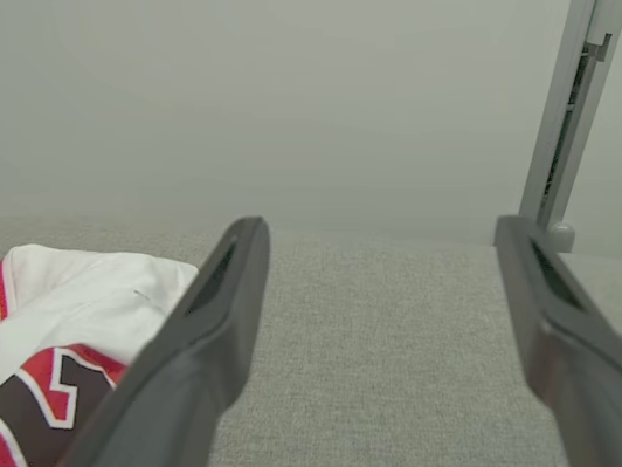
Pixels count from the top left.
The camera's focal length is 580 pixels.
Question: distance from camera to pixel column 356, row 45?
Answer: 66.2 cm

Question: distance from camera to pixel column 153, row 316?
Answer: 27.3 cm

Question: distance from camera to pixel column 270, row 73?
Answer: 69.0 cm

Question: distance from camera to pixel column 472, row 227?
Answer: 76.9 cm

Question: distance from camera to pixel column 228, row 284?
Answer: 9.0 cm

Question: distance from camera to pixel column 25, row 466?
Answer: 19.8 cm

